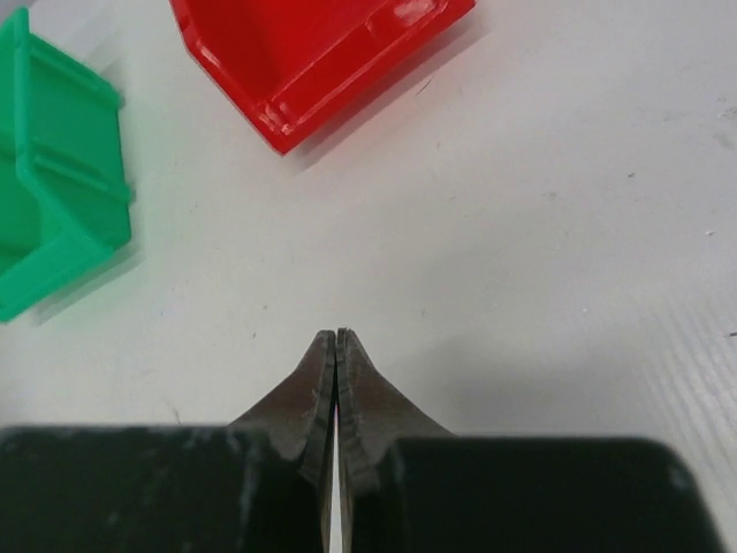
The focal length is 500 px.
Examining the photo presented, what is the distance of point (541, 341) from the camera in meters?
0.211

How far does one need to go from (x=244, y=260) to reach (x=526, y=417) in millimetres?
177

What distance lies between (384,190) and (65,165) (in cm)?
20.2

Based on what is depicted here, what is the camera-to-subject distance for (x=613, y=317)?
0.661 ft

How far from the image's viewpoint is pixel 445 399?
0.223 meters

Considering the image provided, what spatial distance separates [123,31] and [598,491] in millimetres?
487

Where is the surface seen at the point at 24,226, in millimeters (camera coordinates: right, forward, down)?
(-277, 380, -40)

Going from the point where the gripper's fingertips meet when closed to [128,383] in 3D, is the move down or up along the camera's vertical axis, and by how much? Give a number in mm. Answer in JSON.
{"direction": "down", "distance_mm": 51}

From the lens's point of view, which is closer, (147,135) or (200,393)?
(200,393)

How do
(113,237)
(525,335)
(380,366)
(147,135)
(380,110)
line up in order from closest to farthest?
(525,335)
(380,366)
(380,110)
(113,237)
(147,135)

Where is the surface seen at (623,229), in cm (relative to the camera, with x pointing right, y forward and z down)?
(10.3, 20.7, -1.9)

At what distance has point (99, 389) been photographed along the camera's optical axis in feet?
1.052

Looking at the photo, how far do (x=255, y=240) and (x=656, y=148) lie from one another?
206mm

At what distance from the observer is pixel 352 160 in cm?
27.4

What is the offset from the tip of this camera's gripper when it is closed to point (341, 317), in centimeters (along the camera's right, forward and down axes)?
(-0.3, 10.6, 0.3)

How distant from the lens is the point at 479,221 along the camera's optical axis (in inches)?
9.22

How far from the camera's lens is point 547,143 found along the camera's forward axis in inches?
9.03

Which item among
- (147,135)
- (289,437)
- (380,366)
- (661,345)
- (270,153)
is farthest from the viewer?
(147,135)

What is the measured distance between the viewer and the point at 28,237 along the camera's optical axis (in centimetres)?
37.9

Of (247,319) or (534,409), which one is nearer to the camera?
(534,409)

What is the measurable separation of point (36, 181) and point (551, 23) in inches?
11.44

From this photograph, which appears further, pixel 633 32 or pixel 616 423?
pixel 633 32

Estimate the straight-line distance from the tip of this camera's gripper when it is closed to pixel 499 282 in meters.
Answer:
0.103

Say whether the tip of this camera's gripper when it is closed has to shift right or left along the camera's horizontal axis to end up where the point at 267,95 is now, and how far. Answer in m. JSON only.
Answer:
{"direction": "left", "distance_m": 0.040}

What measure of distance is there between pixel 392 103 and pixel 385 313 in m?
0.116

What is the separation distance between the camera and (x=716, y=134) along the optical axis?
0.201m

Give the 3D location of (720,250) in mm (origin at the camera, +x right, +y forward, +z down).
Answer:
(130, 191, -10)
